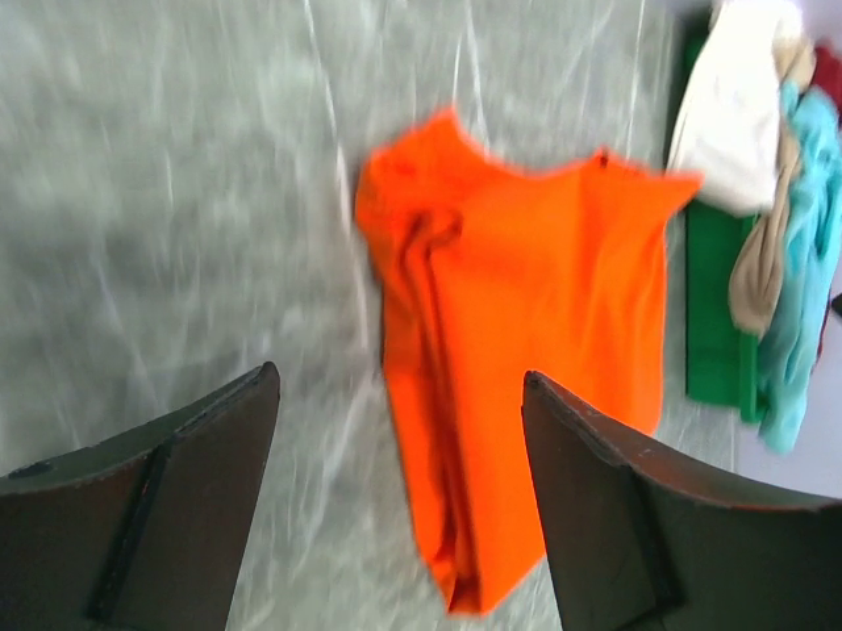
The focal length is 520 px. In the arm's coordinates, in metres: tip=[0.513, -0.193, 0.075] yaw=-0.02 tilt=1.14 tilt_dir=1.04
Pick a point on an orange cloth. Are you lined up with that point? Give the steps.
Orange cloth: at (513, 272)
Going straight down, the gripper lands at: (290, 369)
Gap right in the image ~ 0.083 m
Gap up in the image ~ 0.041 m
Image right, in the arm's axes = (cos(yaw), sin(yaw)) = (cos(-0.02), sin(-0.02)) = (1.000, -0.020)
Image up, in the arm's axes = (-sin(yaw), cos(yaw)) = (0.020, 1.000)
Move = gap right * image right + gap up * image up = 0.083 * (1.000, -0.020) + 0.041 * (0.020, 1.000) = (0.084, 0.039) m
Target = tip + move = (0.513, -0.193) + (0.084, 0.039) = (0.597, -0.154) m
Distance to move = sqrt(0.084**2 + 0.039**2) = 0.093 m
Lined up (within 0.02 m)? 0.093 >= 0.02, so no
